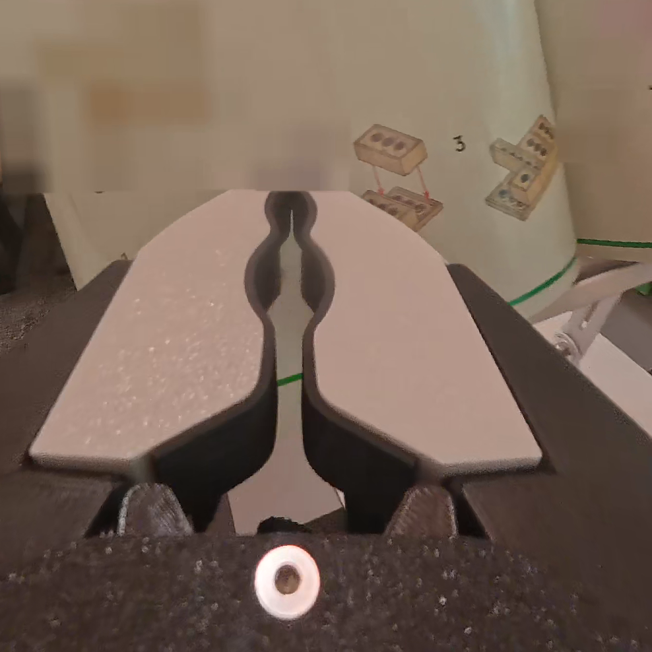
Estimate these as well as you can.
### Which is the more distant of point [579, 564] and the open instruction booklet at [383, 7]? Use a full sentence.
From the camera's viewpoint, the farther of point [579, 564] and the open instruction booklet at [383, 7] is the open instruction booklet at [383, 7].

### Which is the more distant of point [489, 328] and point [285, 261]? Use a full sentence.
From the camera's viewpoint, the farther of point [489, 328] and point [285, 261] is point [285, 261].

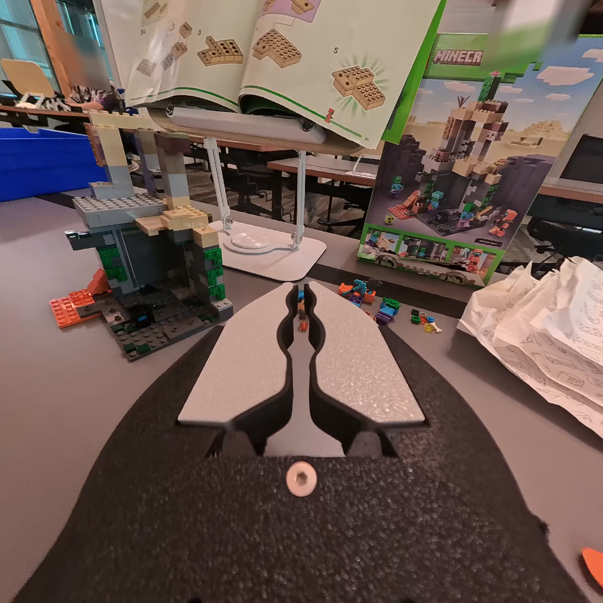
### Which is the more distant of the open instruction booklet at [293, 58] and the set box at [457, 195]? Use a full sentence.
From the camera's viewpoint, the farther of the open instruction booklet at [293, 58] and the set box at [457, 195] is the set box.

### Which is the more distant of point [527, 441] and point [160, 163]? Use a full sentence.
From the camera's viewpoint, the farther of point [527, 441] and point [160, 163] is point [160, 163].

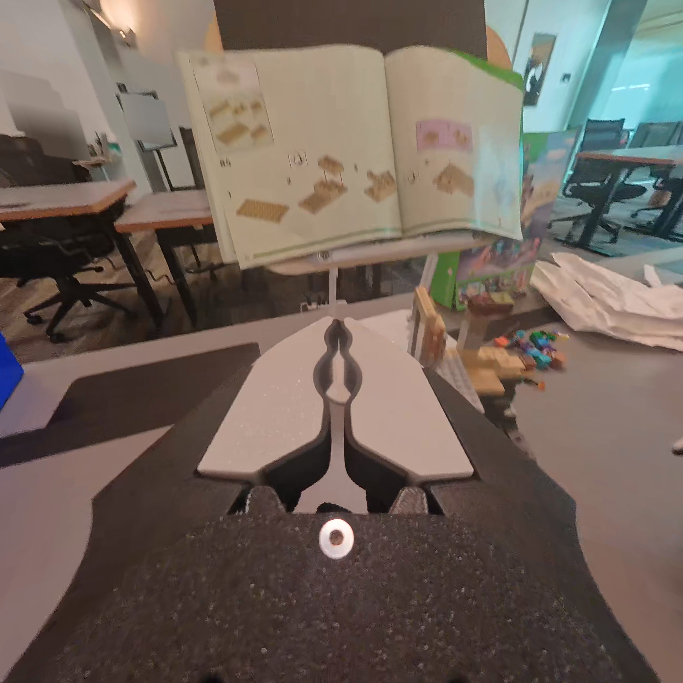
### Which is the more distant of point [17, 30] and the grey table at [591, 425]? Use a full sentence.
From the camera's viewpoint, the farther of point [17, 30] and the grey table at [591, 425] is point [17, 30].

### Which is the more distant of the open instruction booklet at [354, 148] and point [224, 515]? Use a full sentence.
From the camera's viewpoint, the farther of the open instruction booklet at [354, 148] and point [224, 515] is the open instruction booklet at [354, 148].

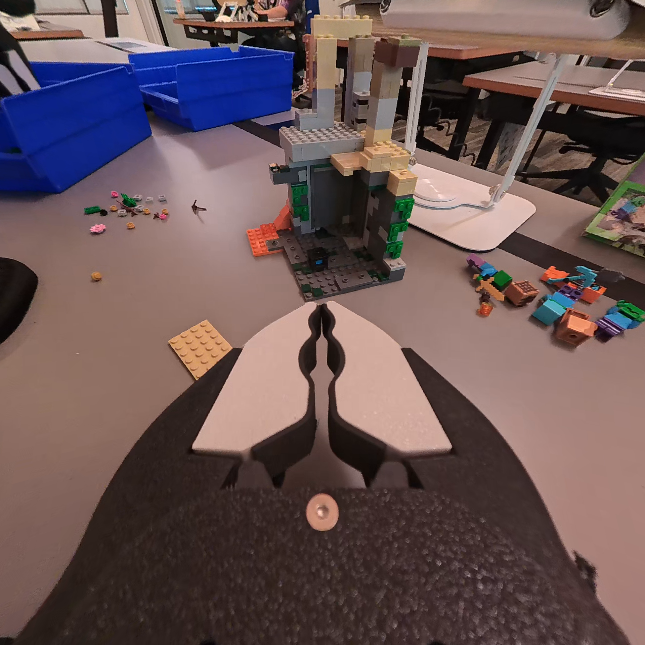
### Which is the more distant of the partly built lego tower at [342, 195] and the tan plate at [199, 347]? Use a full sentence.
From the camera's viewpoint, the farther of the partly built lego tower at [342, 195] and the tan plate at [199, 347] is the partly built lego tower.

### Which is the more distant of point [345, 341] and point [519, 388]? Use a full sentence.
From the camera's viewpoint, the farther of point [345, 341] and point [519, 388] is point [519, 388].

